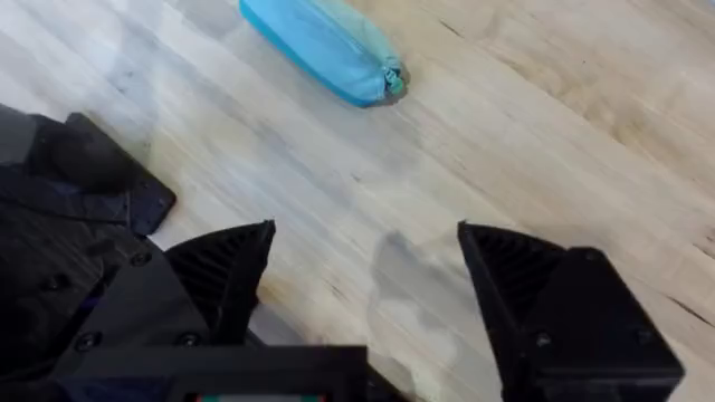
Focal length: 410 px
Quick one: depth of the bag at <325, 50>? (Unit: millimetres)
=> approximately 449 mm
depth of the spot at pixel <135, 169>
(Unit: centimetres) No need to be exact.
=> approximately 55 cm
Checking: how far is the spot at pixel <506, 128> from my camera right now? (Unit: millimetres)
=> approximately 473 mm
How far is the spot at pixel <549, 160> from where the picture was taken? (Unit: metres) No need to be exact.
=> approximately 0.46 m
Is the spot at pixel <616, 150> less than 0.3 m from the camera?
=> no
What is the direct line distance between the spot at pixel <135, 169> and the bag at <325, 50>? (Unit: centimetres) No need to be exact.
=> approximately 31 cm
